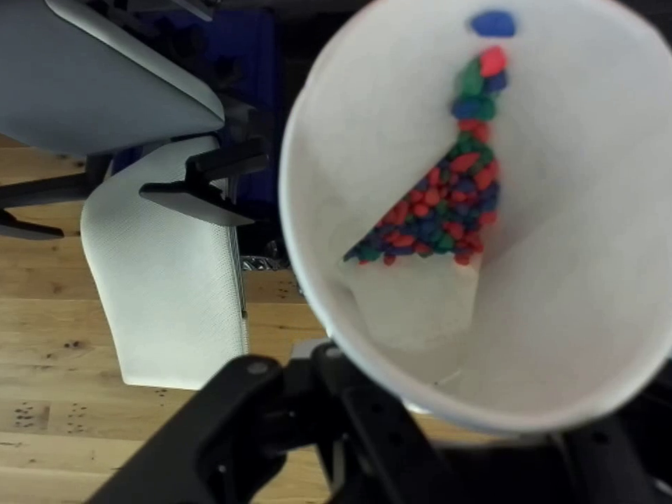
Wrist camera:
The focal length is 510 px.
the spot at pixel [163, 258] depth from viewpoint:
41.9 in
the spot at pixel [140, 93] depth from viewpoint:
36.0 in
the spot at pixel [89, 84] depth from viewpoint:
35.1 in
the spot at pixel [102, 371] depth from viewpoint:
63.2 in
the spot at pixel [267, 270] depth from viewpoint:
62.2 in
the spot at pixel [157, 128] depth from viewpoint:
40.6 in
